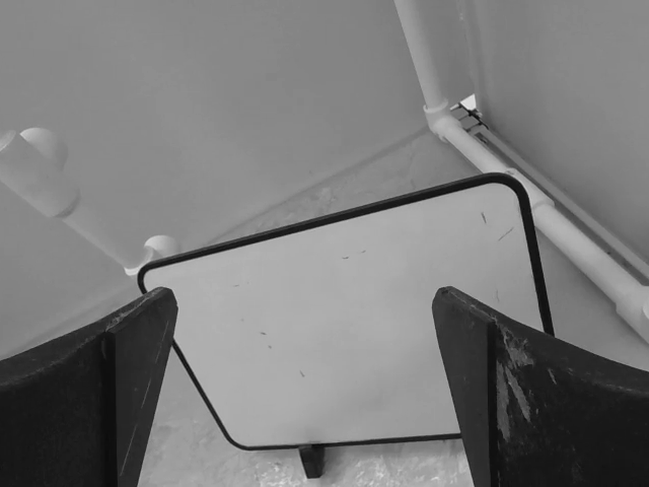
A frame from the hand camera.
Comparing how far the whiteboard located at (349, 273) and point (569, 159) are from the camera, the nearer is the whiteboard located at (349, 273).
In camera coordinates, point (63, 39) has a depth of 491mm.
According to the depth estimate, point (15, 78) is 502mm from the camera.
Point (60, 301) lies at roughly 718mm from the camera.
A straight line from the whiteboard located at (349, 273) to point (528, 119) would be 342mm long.
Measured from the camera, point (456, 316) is 133mm away.
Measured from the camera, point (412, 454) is 382mm away.
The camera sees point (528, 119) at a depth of 513mm.
